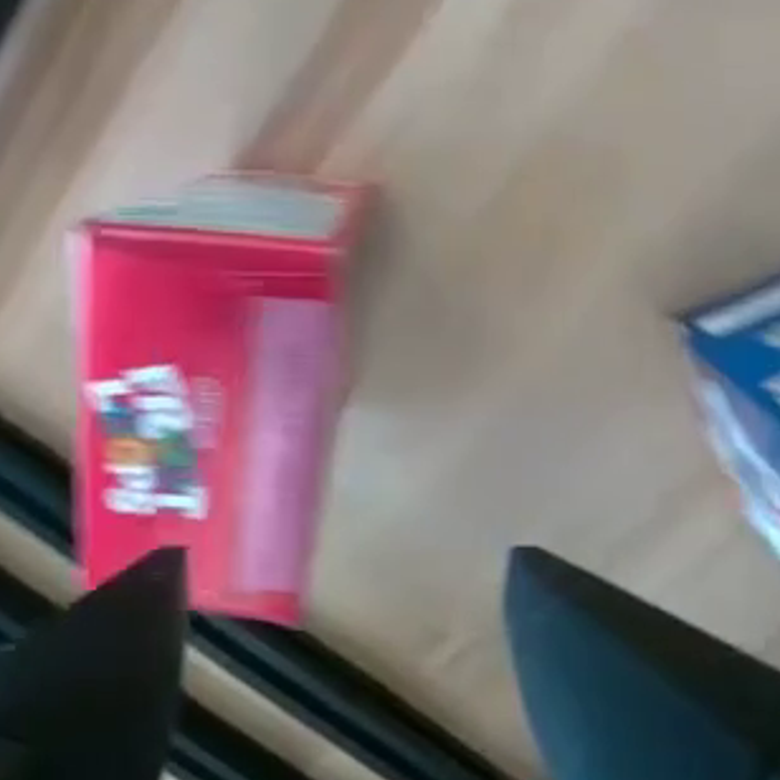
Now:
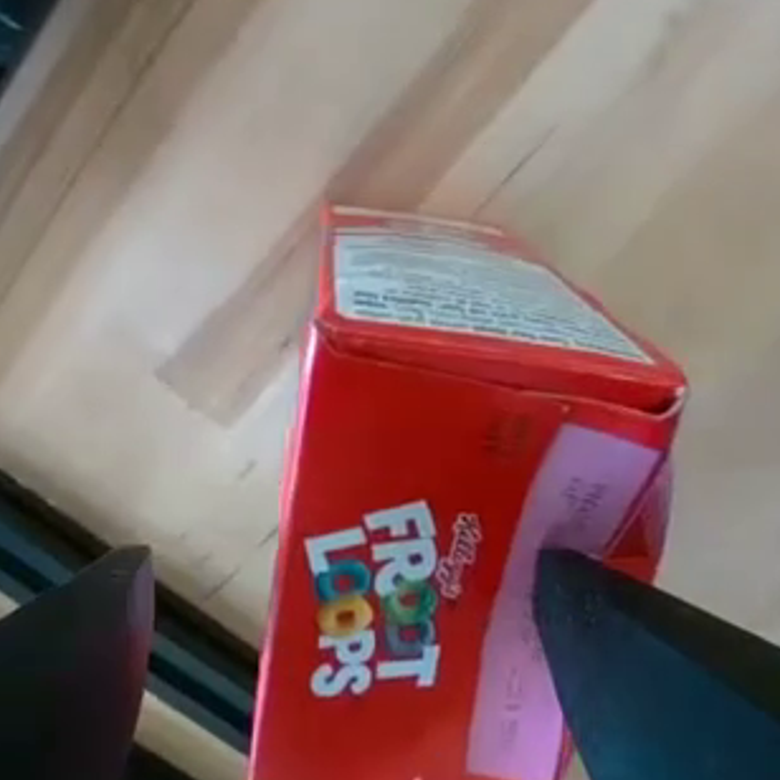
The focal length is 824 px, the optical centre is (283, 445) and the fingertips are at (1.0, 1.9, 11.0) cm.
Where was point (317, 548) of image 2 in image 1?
[99, 391]
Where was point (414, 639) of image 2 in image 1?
[183, 479]
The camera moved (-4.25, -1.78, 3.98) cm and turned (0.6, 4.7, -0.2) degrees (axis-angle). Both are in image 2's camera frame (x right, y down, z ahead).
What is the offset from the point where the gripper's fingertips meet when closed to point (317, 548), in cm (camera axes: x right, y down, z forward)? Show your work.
Same point in image 1: (99, 391)
Lens distortion: small
Corrected for the turn = (99, 391) rotated by (-0.6, -4.7, 0.2) degrees = (27, 398)
Shift in x = 27 - 317 = -290 px
Pixels from centre = 27 - 283 = -256 px
Depth = (focal length · move right - pixels from centre · move ahead) / shift = (824 · (-4.25) - (-256) · 3.98) / (-290) = (-3502 - (-1018.88)) / (-290) = -2483.12 / (-290) = 8.6 cm
Right of the camera = (x - centre x) · depth / focal length = (317 - 283) · 8.6 / 824 = 0.4 cm
Down from the camera = (y - centre y) · depth / focal length = (548 - 445) · 8.6 / 824 = 1.1 cm
Offset = (right, down, depth) - fingertips = (0.4, 1.1, 8.6) - (1.0, 1.9, 11.0) = (-0.6, -0.8, -2.4) cm
If I closed now, would that point be between the fingertips? maybe
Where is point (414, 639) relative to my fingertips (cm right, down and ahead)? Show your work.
Same point in image 1: (183, 479)
Lens distortion: small
Corrected for the turn = (183, 479) rotated by (-0.6, -4.7, 0.2) degrees = (113, 488)
Shift in x = 113 - 414 = -301 px
Pixels from centre = 113 - 283 = -170 px
Depth = (focal length · move right - pixels from centre · move ahead) / shift = (824 · (-4.25) - (-170) · 3.98) / (-301) = (-3502 - (-676.6)) / (-301) = -2825.4 / (-301) = 9.4 cm
Right of the camera = (x - centre x) · depth / focal length = (414 - 283) · 9.4 / 824 = 1.5 cm
Down from the camera = (y - centre y) · depth / focal length = (639 - 445) · 9.4 / 824 = 2.2 cm
Offset = (right, down, depth) - fingertips = (1.5, 2.2, 9.4) - (1.0, 1.9, 11.0) = (0.5, 0.3, -1.6) cm
If I closed now, would that point be between the fingertips? yes
